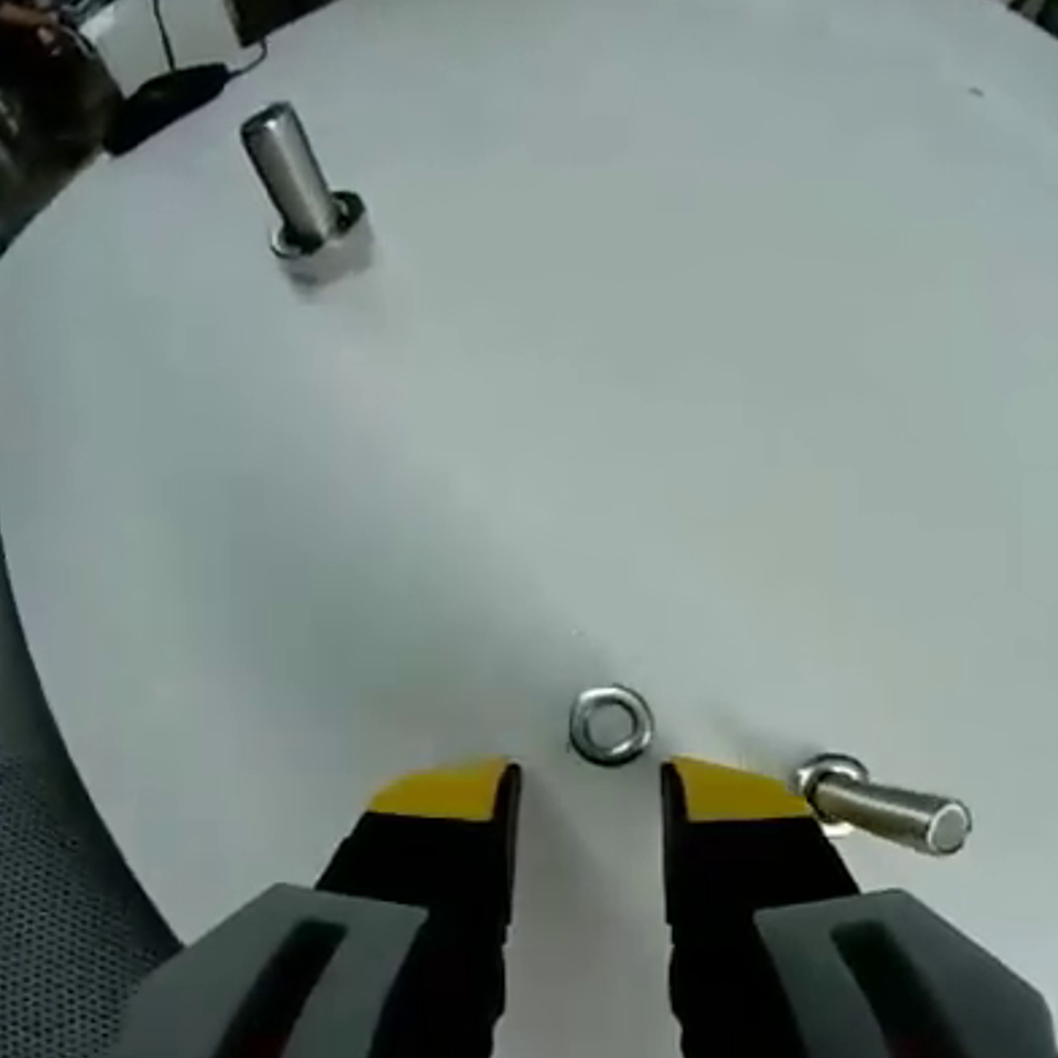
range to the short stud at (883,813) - 7.7 cm
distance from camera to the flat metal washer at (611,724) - 12.7 cm
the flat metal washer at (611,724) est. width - 2.0 cm
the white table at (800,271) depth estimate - 17.1 cm
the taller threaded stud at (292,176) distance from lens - 14.5 cm
